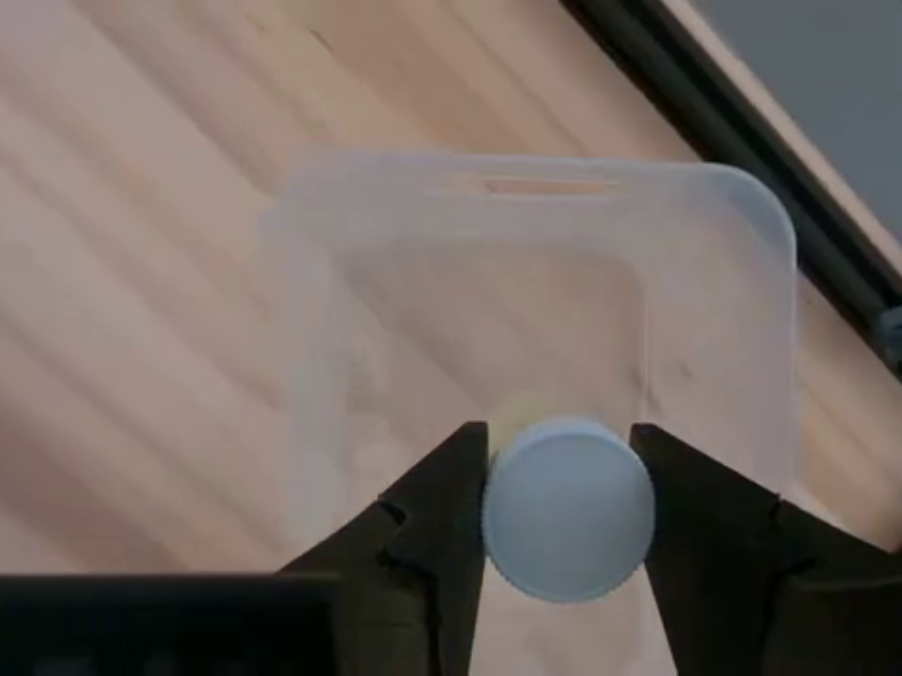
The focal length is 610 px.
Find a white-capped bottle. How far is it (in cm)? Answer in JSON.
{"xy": [566, 506], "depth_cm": 8.7}
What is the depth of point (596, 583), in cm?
8.8
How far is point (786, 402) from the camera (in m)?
0.255
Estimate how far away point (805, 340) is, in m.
0.255
